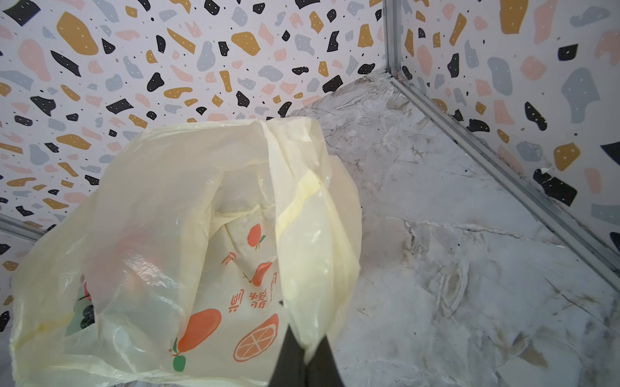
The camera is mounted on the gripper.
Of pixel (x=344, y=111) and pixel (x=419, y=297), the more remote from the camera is pixel (x=344, y=111).
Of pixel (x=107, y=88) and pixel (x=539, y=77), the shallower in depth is pixel (x=539, y=77).
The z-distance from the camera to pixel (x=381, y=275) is 12.2 in.
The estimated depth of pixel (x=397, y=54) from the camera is 22.3 in.
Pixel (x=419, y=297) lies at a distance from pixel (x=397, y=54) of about 21.8 in.
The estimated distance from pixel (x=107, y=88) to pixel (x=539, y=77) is 31.4 in.
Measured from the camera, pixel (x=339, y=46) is 21.6 in away.
